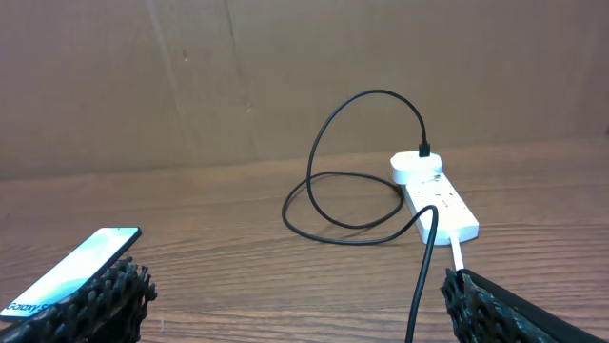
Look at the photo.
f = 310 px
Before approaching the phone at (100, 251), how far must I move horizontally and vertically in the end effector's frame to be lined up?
Left by 281 millimetres, then down by 207 millimetres.
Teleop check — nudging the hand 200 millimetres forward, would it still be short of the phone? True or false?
True.
